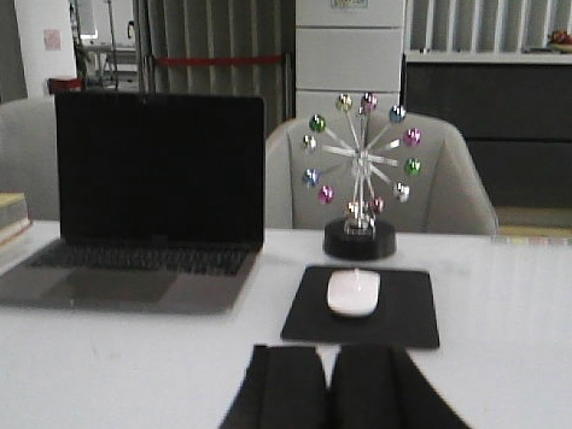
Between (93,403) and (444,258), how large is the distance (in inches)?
19.80

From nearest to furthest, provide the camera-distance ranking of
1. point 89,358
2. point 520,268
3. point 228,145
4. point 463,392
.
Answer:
point 463,392, point 89,358, point 520,268, point 228,145

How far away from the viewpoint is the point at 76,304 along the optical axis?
680 mm

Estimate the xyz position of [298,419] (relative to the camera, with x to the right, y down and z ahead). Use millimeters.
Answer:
(2, 32, 93)

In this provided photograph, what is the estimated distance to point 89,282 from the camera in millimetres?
729

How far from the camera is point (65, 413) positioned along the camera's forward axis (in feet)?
1.630

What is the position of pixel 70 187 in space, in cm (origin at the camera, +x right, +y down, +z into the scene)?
(-30.9, -3.9, 88.0)

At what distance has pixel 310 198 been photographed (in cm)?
107.5

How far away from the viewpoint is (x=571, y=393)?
1.658 ft

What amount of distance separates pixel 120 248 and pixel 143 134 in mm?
164

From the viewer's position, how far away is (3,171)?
1.254m

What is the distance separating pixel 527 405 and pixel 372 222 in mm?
377

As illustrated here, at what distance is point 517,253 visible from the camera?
0.831 m

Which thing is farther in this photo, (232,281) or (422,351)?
(232,281)

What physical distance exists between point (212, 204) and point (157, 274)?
148mm

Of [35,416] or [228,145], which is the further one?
[228,145]

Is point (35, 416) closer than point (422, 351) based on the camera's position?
Yes

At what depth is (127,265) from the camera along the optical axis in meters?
0.778

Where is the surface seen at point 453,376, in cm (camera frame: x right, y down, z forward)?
(15.3, 14.9, 53.5)

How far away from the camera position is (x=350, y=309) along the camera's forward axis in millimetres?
631

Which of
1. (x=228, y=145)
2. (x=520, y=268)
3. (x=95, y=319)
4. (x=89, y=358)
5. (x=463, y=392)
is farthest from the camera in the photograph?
(x=228, y=145)

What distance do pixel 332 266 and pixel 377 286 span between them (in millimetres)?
127

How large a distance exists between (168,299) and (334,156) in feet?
1.606
